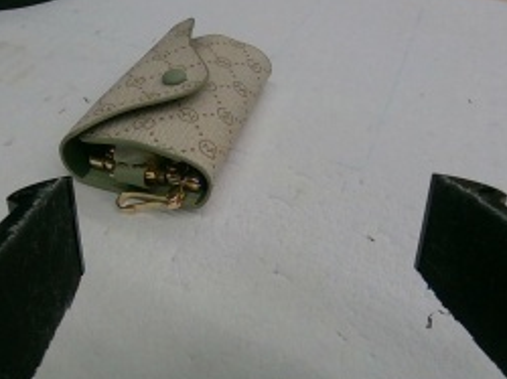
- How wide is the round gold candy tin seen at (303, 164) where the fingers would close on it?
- This image doesn't seem to have a round gold candy tin in it.
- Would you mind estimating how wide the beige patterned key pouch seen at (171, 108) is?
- 5.8 centimeters
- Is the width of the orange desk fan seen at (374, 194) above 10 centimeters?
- I can't find the orange desk fan in this picture.
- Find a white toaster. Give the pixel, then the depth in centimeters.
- I'd need a view that shows the white toaster, and this one doesn't.
